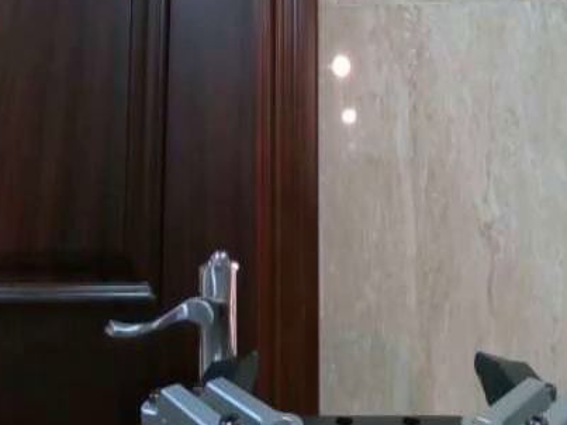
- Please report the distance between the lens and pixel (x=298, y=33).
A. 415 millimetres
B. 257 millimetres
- A.
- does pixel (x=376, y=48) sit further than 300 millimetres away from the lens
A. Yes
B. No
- A.
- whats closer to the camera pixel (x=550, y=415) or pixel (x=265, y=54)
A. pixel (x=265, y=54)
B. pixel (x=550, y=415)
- B.
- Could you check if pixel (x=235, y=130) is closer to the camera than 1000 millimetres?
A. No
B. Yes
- B.
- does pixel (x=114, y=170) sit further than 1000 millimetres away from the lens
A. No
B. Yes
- A.
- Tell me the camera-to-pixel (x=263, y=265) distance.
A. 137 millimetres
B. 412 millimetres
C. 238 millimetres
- B.
